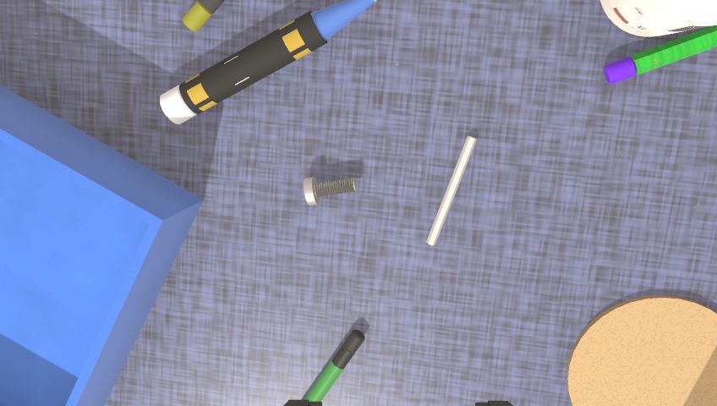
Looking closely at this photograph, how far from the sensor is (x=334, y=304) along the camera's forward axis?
0.354 metres

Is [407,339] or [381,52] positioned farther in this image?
[407,339]

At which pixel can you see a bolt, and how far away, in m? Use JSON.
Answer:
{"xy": [325, 189], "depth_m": 0.330}

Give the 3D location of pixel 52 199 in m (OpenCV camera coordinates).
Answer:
(-0.180, -0.002, 0.361)

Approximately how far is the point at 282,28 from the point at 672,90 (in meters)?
0.199

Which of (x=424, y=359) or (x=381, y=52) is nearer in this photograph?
(x=381, y=52)

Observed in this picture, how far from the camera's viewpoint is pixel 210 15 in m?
0.326

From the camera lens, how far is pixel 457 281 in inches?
13.46

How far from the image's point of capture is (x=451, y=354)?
1.151 ft

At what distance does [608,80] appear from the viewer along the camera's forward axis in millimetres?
306

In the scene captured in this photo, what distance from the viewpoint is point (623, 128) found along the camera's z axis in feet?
1.032

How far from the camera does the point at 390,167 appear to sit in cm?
33.4

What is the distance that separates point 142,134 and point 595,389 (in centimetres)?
29.2

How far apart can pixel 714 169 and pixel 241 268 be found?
26.0 centimetres

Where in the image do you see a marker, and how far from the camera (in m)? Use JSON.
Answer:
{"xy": [258, 60], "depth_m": 0.314}

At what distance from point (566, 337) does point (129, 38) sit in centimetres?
29.4

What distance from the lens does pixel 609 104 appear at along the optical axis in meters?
0.313

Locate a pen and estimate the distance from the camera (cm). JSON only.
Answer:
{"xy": [336, 366], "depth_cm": 35.2}

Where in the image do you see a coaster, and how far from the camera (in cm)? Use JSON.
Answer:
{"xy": [647, 355], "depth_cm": 33.2}

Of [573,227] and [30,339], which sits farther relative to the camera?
[30,339]

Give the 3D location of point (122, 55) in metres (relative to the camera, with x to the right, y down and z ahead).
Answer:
(-0.132, -0.082, 0.341)
